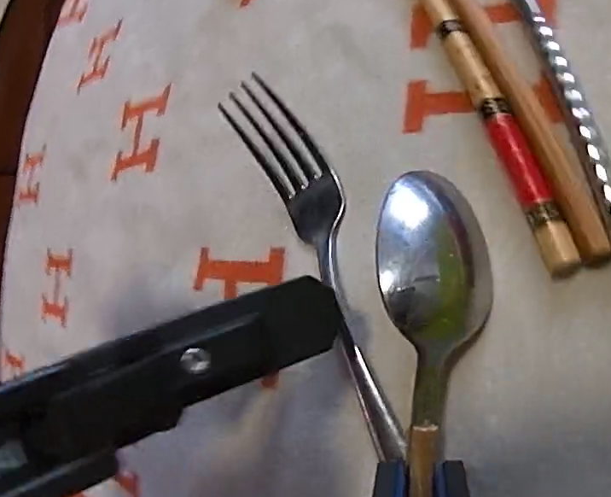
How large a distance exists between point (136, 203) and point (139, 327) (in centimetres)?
5.6

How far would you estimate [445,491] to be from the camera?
96 mm

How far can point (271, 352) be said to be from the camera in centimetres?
11.5

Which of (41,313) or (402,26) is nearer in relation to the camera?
(402,26)

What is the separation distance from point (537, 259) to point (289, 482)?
9.8cm

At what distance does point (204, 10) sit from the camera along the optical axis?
0.230 m

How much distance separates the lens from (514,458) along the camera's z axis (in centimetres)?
10.5

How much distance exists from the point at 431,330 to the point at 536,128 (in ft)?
0.176

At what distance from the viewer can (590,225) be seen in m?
0.099

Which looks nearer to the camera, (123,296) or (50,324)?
(123,296)

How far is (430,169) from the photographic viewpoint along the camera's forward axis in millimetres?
133

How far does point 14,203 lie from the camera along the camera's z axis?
1.248 ft

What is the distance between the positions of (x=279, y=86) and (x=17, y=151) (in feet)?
1.239

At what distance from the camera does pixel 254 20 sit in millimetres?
199

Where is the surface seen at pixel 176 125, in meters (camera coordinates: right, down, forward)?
(-0.058, -0.055, 0.222)

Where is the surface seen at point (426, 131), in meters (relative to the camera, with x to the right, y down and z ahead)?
(0.031, -0.032, 0.136)

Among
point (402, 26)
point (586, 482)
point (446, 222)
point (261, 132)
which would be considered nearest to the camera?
point (586, 482)

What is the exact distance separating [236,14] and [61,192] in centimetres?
16.7

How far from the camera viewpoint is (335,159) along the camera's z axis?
0.156m

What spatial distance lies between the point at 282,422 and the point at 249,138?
98 mm

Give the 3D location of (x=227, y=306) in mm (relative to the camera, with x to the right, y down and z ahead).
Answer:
(-18, 13, 116)

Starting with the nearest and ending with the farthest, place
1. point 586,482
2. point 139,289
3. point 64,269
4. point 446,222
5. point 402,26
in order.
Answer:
point 586,482 < point 446,222 < point 402,26 < point 139,289 < point 64,269

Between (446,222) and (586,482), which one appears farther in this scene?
(446,222)
